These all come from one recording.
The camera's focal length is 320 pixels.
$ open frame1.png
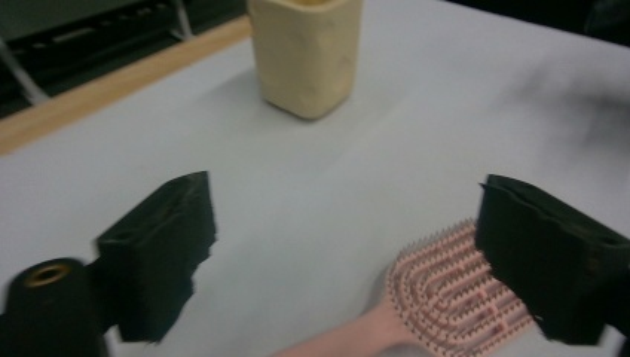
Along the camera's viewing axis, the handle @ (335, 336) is 0.170 metres out.
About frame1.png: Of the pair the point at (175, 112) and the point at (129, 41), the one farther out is the point at (129, 41).
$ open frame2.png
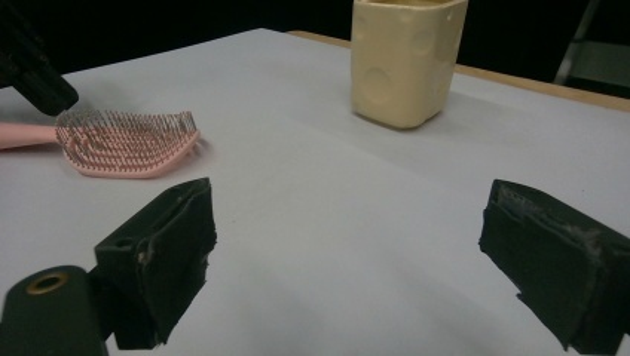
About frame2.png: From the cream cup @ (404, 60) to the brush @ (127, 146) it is 0.253 metres.
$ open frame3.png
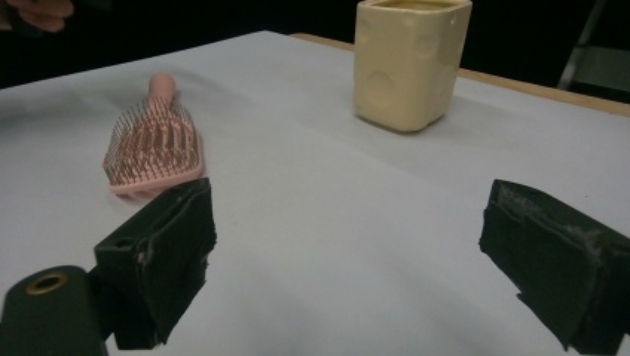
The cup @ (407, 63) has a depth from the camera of 0.270 metres.
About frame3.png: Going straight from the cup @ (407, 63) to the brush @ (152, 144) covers 0.233 metres.
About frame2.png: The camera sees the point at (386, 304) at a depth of 0.170 metres.
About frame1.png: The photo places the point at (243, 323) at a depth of 0.196 metres.
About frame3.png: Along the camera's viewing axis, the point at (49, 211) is 0.240 metres out.
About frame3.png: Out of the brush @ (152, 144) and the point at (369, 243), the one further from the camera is the brush @ (152, 144).
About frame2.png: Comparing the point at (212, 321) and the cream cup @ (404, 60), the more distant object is the cream cup @ (404, 60).
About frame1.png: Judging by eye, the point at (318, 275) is 0.218 metres from the camera.
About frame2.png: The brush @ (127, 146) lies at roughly 0.286 metres from the camera.
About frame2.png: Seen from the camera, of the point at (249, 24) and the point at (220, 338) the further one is the point at (249, 24).
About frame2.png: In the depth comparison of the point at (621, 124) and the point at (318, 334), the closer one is the point at (318, 334).
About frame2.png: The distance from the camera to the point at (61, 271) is 0.061 metres.
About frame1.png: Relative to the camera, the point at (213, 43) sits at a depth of 0.471 metres.
